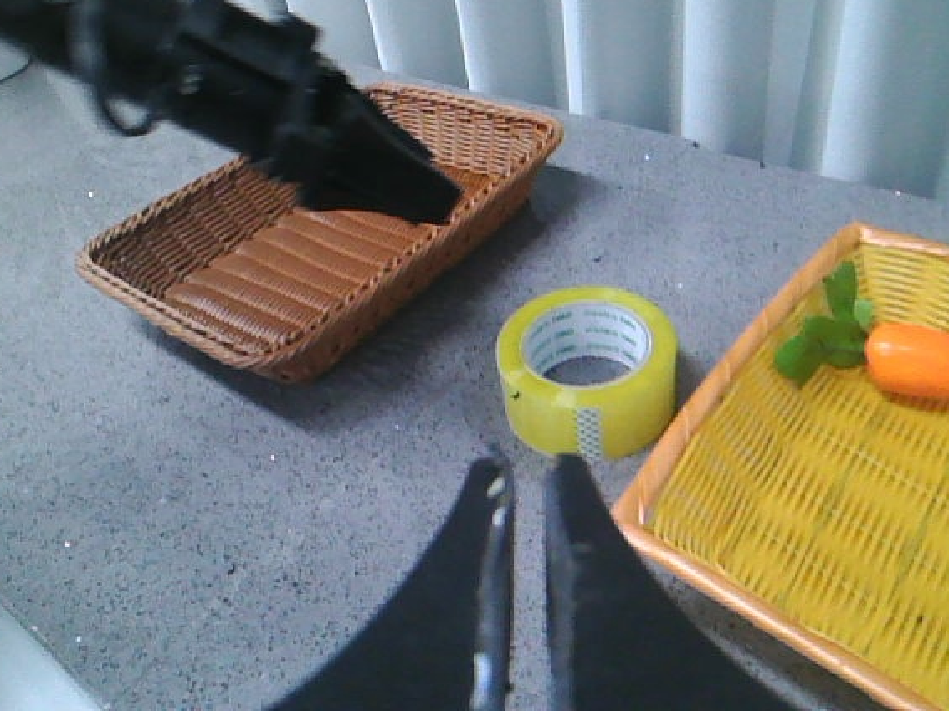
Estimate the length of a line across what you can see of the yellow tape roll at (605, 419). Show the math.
Physical size ≈ 10.3 cm
Edges: (499, 372), (673, 372)
Size in the image = 673 - 499 = 174 px
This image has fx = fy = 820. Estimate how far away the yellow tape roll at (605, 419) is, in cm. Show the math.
Depth = focal length * physical size / size in the image = 820 * 10.3 / 174 = 48.5 cm
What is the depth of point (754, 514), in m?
0.427
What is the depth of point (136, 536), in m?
0.486
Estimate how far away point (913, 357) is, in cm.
46.2
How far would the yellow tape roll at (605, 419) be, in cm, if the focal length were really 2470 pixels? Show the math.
Depth = focal length * physical size / size in the image = 2470 * 10.3 / 174 = 146.2 cm
